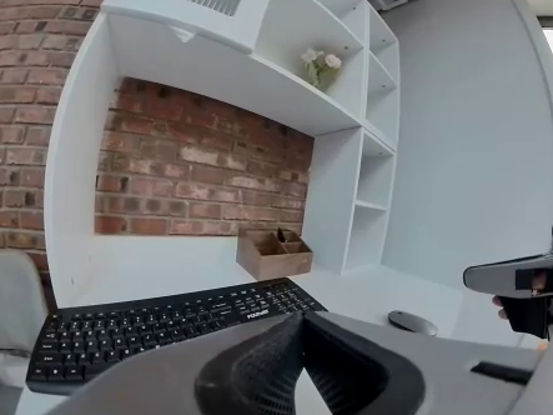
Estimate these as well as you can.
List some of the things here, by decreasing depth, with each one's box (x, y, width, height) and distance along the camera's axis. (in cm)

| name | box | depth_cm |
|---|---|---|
| brown wooden box | [236, 230, 76, 50] | 59.7 |
| computer mouse | [388, 310, 50, 26] | 31.7 |

